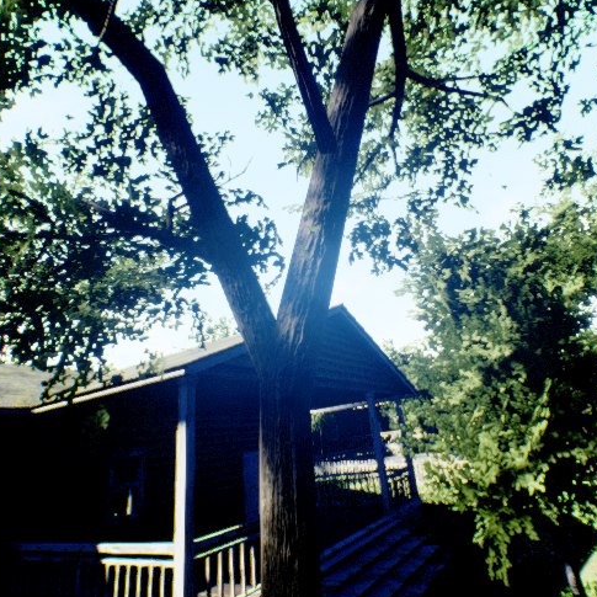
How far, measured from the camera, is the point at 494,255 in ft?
21.2

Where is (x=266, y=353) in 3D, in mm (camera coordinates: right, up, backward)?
(-117, -206, -1524)

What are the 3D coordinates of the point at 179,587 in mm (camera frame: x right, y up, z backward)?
(-1628, -3972, -5846)

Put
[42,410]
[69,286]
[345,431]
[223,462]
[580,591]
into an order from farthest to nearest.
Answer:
[345,431]
[223,462]
[42,410]
[580,591]
[69,286]

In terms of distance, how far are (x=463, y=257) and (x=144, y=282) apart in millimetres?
5132

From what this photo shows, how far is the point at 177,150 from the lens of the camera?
1715 millimetres

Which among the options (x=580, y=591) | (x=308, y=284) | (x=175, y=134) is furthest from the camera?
(x=580, y=591)

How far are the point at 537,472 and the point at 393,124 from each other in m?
4.57

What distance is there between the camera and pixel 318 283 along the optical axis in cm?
154

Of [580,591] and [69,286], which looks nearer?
[69,286]

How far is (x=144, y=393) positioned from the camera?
8.21 meters

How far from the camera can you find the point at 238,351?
23.5 ft

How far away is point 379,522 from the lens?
1088cm

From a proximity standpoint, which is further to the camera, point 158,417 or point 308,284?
point 158,417

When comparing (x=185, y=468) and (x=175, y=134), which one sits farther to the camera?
(x=185, y=468)

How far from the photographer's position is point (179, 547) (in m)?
6.01

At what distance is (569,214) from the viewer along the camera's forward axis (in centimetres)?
1080

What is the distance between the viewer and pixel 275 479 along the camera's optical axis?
4.56 feet

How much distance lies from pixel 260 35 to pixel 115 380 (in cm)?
287

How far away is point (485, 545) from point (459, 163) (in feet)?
38.8

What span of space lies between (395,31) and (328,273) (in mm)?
1610

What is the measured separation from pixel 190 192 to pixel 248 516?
14.6 meters

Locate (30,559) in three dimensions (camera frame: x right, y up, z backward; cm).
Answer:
(-498, -484, -799)
